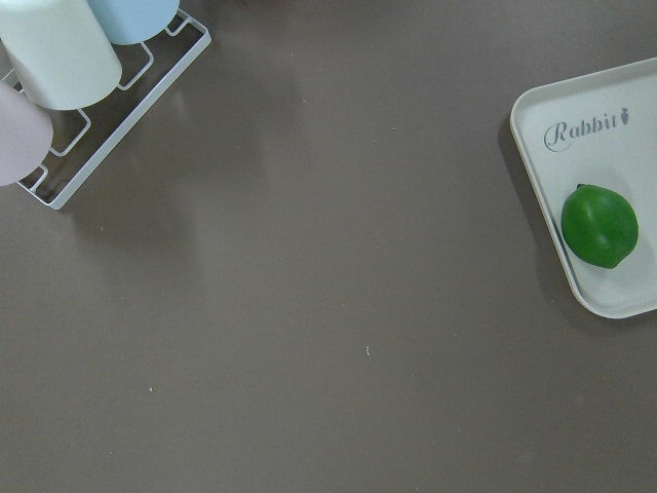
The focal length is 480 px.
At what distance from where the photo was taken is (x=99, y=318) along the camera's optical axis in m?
0.42

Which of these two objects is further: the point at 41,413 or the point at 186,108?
the point at 186,108

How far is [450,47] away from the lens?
47.1 cm

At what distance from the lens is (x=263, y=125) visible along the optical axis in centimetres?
45.8

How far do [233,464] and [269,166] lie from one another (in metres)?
0.26

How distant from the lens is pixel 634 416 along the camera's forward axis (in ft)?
1.29

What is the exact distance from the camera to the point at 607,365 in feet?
1.32

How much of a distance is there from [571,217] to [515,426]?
180 mm

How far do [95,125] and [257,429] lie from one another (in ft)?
1.06

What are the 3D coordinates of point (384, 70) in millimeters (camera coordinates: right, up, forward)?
(54, 175, 467)

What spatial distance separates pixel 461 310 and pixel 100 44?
0.36 meters

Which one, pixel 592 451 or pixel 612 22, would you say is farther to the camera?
pixel 612 22

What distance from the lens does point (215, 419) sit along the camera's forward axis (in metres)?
0.40

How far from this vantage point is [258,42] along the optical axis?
47.8 cm

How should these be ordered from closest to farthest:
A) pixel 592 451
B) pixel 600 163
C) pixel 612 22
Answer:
pixel 592 451
pixel 600 163
pixel 612 22

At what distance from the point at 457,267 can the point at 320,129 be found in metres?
0.18

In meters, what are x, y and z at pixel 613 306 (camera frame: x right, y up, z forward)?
(0.245, -0.049, 0.411)

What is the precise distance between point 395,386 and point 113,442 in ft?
0.79

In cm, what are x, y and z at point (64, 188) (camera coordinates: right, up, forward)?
(-24.9, 5.7, 44.8)

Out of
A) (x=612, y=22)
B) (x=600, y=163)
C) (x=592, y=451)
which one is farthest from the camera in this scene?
(x=612, y=22)

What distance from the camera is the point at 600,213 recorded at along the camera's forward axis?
0.39 metres

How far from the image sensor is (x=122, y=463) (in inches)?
15.57

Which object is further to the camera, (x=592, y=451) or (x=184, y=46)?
(x=184, y=46)
